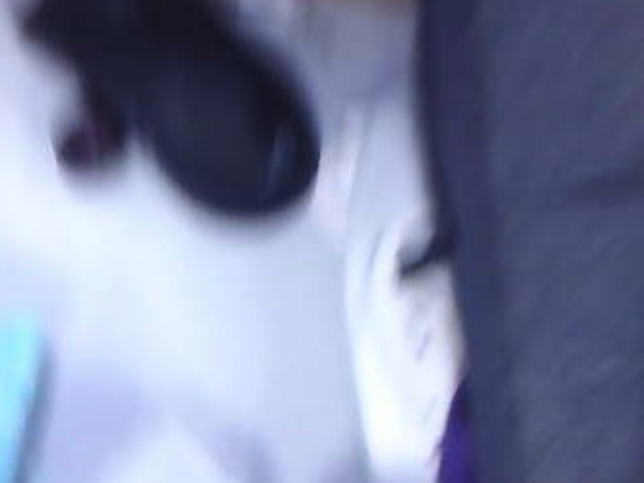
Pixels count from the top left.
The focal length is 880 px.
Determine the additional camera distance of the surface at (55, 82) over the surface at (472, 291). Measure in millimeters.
74 millimetres.
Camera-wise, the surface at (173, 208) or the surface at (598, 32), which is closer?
The surface at (598, 32).
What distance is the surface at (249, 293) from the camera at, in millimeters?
349 millimetres.
